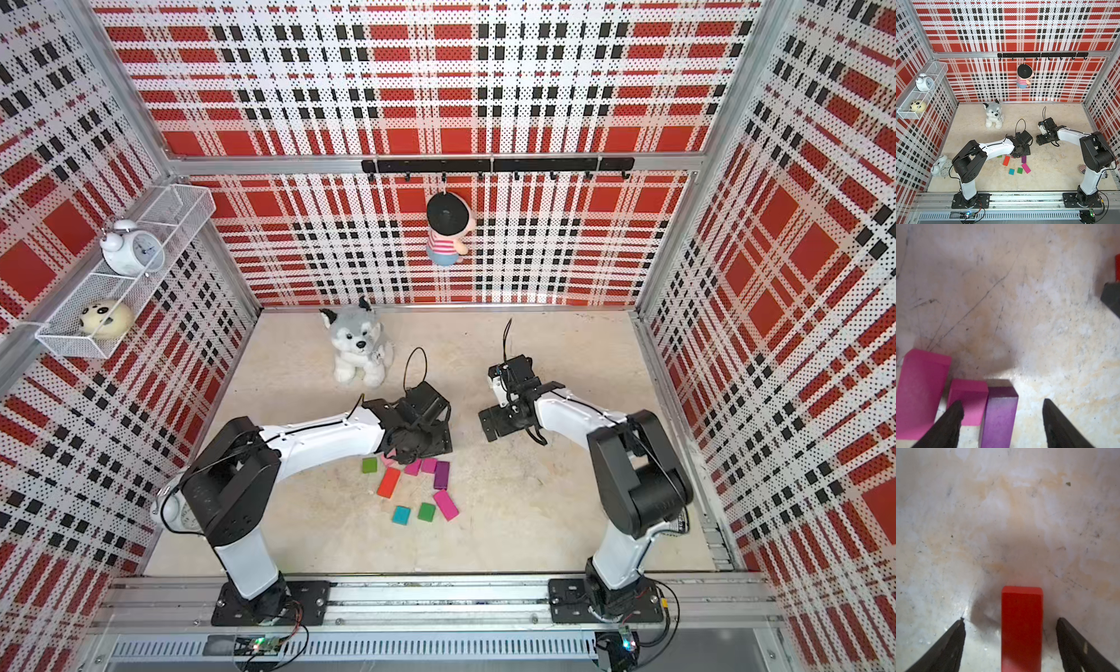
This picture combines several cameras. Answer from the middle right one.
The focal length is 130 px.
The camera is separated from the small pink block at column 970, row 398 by 9.8 cm.
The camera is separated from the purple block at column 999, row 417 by 11.2 cm.
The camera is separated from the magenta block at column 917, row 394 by 8.4 cm.
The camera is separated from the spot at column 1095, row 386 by 16.6 cm.
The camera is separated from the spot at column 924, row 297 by 8.5 cm.
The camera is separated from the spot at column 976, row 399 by 10.0 cm.
